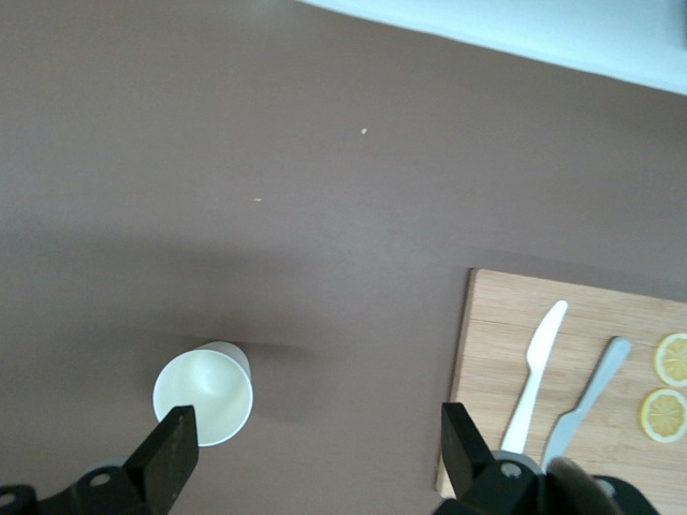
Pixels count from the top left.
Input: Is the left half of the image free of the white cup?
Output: no
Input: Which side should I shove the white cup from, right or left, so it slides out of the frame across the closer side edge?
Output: right
